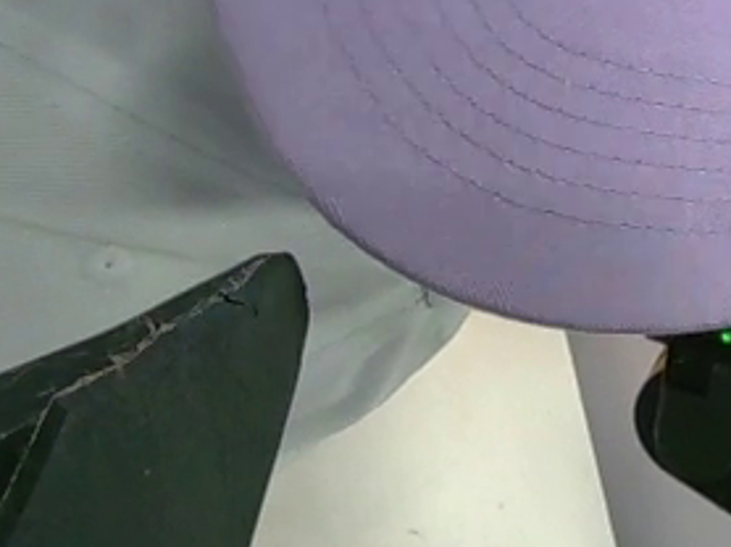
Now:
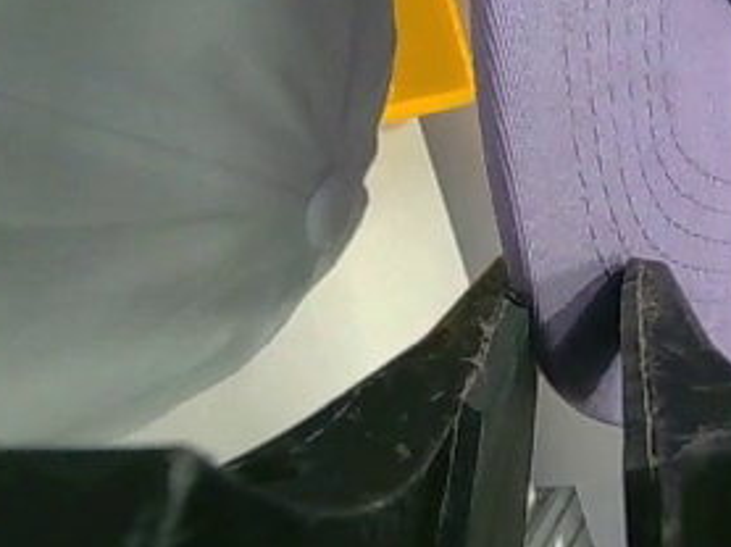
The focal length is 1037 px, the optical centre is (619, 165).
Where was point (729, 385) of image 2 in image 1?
on the gripper
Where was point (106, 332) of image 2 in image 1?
hidden
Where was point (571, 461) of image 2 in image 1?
out of view
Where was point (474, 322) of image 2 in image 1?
on the gripper
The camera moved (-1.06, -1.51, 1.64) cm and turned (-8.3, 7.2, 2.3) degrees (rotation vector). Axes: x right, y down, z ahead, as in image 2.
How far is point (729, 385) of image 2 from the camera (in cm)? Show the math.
Same point in image 1: it moves with the camera, so can't triangulate
Estimated depth ≈ 9.5 cm
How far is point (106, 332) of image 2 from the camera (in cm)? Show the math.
Same point in image 1: hidden, so can't triangulate
Estimated depth ≈ 19.2 cm
